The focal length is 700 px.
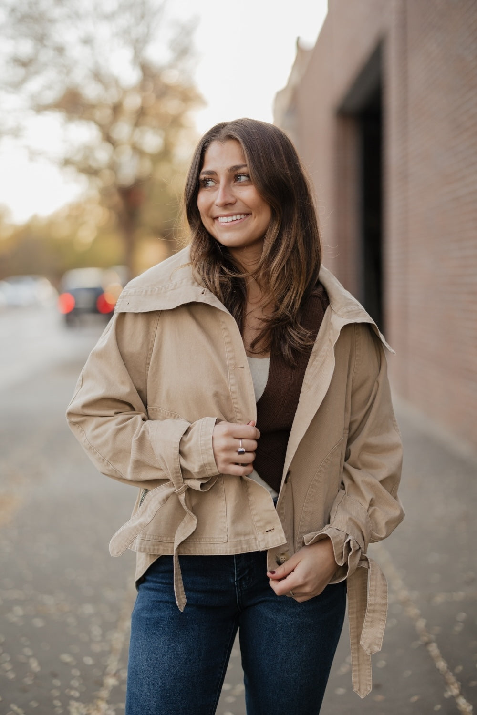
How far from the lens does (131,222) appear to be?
17.5 m

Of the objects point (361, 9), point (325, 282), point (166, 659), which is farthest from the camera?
point (361, 9)

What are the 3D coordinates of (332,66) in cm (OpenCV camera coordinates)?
(188, -584, 1409)

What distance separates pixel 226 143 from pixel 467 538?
365 centimetres

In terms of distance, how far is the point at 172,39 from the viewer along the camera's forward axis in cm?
1512

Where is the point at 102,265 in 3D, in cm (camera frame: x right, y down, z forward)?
(-1494, -1008, 7700)

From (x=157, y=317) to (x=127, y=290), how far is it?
0.34 ft

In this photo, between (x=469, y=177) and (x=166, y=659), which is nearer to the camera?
(x=166, y=659)

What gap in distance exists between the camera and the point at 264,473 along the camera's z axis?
1.87m

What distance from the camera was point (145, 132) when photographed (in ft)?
53.0

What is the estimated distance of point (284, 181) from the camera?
190cm

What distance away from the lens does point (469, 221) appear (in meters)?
6.75

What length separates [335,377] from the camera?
1896mm

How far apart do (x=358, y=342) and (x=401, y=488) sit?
160 inches

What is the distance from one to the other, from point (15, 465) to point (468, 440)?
448cm

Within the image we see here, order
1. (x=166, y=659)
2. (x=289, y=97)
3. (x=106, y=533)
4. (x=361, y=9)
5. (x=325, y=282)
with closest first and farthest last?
(x=166, y=659) < (x=325, y=282) < (x=106, y=533) < (x=361, y=9) < (x=289, y=97)

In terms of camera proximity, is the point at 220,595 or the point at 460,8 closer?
the point at 220,595

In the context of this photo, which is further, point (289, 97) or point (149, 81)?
point (289, 97)

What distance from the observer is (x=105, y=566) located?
4430 millimetres

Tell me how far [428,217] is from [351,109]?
22.1ft

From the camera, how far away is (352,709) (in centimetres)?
294

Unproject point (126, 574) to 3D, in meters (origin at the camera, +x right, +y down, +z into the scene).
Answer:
(-0.69, 1.34, 4.33)

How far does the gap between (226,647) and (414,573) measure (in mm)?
2640
